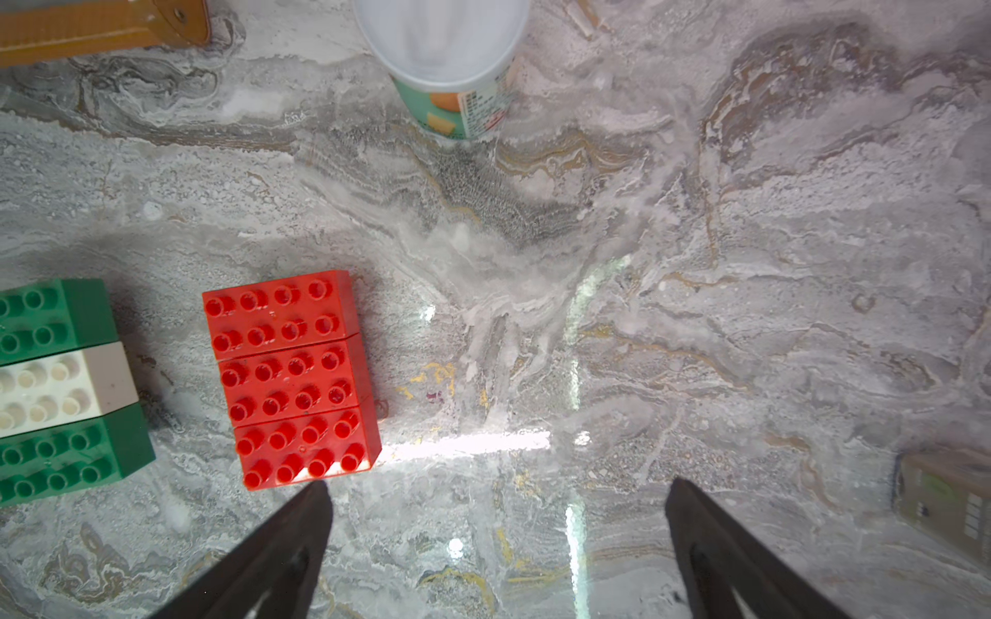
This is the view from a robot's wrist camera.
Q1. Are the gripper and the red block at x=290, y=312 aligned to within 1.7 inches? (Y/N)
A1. N

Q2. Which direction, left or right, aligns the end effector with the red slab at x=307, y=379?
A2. left

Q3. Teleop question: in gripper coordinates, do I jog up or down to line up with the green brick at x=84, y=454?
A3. down

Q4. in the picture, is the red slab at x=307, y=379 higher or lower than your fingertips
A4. higher

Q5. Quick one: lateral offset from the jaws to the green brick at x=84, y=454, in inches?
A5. left 8.1

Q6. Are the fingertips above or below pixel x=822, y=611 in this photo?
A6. above

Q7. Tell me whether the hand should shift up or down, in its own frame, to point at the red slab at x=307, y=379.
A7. down

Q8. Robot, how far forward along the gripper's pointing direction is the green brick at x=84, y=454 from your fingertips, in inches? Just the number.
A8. 2.3

